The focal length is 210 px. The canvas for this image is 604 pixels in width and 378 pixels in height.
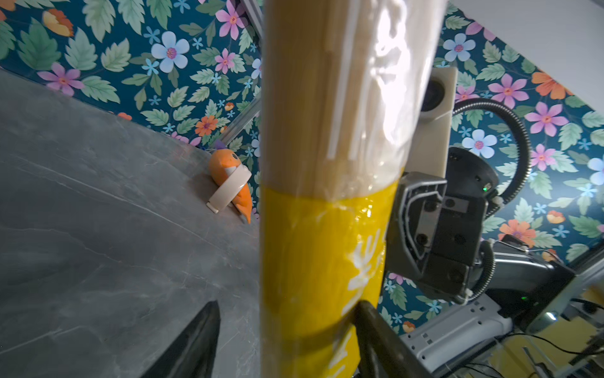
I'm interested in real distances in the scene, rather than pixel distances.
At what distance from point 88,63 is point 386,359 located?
615mm

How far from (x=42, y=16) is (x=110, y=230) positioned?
1.126ft

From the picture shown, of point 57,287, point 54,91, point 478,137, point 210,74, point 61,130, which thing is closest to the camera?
point 57,287

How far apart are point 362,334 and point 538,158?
874mm

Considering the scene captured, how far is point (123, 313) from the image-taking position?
0.736 ft

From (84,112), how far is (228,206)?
363 mm

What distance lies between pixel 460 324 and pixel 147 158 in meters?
0.68

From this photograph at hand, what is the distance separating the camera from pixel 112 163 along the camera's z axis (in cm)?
35.6

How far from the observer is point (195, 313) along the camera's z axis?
0.30m

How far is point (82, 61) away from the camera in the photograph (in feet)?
1.25

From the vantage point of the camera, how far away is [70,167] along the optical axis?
11.17 inches

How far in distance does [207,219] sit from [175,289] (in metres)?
0.21

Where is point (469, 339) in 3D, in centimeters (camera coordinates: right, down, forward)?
(27.3, 23.1, 36.2)

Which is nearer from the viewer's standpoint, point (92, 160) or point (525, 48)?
point (92, 160)

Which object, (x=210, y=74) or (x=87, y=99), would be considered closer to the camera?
(x=87, y=99)

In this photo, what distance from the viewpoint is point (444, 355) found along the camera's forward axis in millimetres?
365

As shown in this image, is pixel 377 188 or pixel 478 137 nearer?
pixel 377 188

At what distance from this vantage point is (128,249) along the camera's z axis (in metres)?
0.28

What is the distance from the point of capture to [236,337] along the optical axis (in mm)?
330

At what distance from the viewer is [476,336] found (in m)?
0.36

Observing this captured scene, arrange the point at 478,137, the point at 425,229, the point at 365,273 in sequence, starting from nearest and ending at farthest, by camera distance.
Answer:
the point at 365,273 → the point at 425,229 → the point at 478,137

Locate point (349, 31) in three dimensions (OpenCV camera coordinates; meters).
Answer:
(0.011, -0.034, 0.051)

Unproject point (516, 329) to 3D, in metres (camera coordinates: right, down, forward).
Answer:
(0.345, 0.212, 0.362)
